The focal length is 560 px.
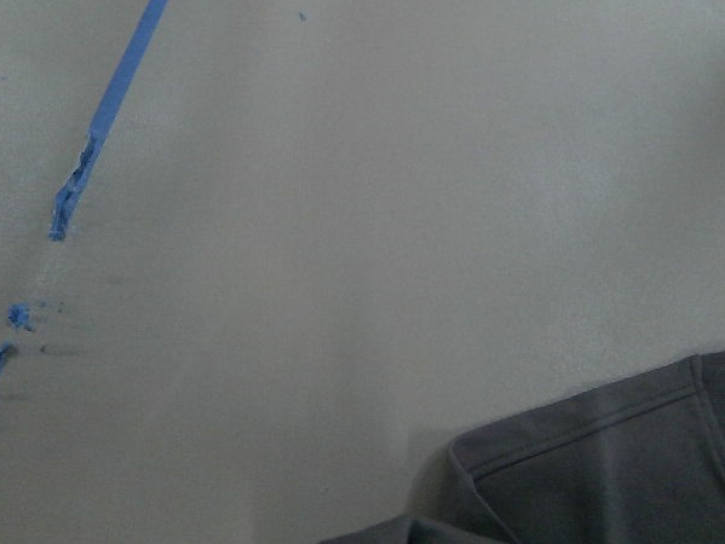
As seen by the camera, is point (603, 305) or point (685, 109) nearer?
point (603, 305)

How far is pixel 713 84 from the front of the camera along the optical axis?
1.010 ft

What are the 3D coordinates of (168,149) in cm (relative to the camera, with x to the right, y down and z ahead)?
(-9.1, -5.8, 26.4)

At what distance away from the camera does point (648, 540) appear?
204mm

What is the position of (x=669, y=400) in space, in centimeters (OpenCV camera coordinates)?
(12.4, 5.2, 22.7)

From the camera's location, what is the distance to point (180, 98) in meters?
0.277

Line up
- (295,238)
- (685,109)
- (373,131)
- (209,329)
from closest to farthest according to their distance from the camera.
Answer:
(209,329) → (295,238) → (373,131) → (685,109)

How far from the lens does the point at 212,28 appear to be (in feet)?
0.978

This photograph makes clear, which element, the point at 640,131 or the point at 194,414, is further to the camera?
the point at 640,131

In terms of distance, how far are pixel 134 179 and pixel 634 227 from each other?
23.2cm

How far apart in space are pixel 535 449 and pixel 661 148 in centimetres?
17.1

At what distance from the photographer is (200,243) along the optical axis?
0.803 ft

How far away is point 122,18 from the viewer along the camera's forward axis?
29.7cm

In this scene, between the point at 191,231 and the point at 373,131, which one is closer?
the point at 191,231

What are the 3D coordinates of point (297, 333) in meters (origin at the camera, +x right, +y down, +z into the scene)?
(-0.027, 0.025, 0.231)

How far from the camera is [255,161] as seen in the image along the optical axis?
0.265m

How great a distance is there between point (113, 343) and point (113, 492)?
5.6 cm

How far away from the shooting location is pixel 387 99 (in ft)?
0.941

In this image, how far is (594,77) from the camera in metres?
0.303

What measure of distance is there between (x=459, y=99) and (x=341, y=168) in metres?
0.075

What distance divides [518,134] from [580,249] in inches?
2.66

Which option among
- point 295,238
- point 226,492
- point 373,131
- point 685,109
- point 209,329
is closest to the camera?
point 226,492

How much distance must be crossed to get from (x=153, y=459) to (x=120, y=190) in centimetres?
12.0
